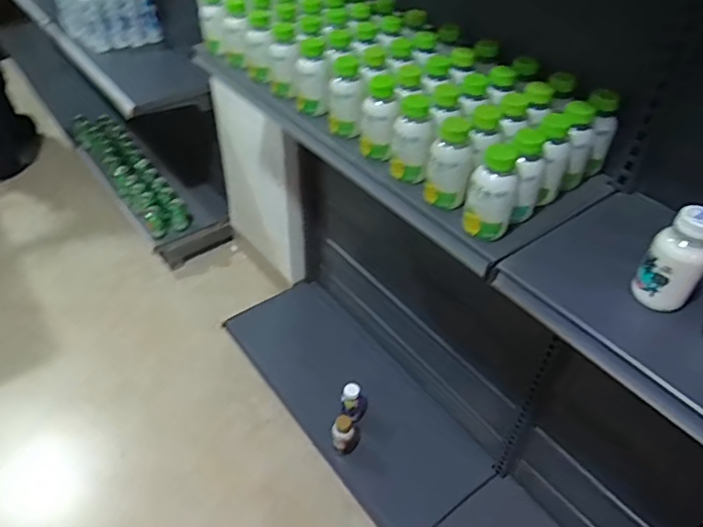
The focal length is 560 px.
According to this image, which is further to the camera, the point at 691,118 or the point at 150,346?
the point at 150,346

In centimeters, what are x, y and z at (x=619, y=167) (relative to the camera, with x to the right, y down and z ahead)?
(41.8, -14.9, 88.0)

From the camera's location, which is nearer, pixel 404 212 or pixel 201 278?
pixel 404 212

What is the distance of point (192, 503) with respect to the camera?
1.574 m

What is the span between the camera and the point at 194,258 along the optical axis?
7.581ft

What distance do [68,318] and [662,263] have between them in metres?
1.780

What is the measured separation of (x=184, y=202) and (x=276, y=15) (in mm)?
1254

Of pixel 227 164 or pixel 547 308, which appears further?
pixel 227 164

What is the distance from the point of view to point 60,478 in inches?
61.66

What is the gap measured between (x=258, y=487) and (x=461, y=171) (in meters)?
1.203

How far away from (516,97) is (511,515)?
43.15 inches

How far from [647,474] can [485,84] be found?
0.977 metres

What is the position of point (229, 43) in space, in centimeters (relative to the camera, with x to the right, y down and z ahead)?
(-25.2, -45.5, 114.3)

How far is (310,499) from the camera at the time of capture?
153.3 cm

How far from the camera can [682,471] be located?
125.2 centimetres

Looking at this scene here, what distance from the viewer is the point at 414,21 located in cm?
107.2

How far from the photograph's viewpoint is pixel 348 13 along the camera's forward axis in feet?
3.614

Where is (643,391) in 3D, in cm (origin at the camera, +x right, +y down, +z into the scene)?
(32.6, 14.4, 63.2)

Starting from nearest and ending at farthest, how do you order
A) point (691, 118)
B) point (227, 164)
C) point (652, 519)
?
1. point (691, 118)
2. point (652, 519)
3. point (227, 164)

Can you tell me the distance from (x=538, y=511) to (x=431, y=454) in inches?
11.89

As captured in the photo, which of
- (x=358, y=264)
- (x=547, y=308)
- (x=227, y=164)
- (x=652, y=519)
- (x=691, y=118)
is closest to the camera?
(x=547, y=308)

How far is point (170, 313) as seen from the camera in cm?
189.9

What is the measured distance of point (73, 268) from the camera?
1980mm
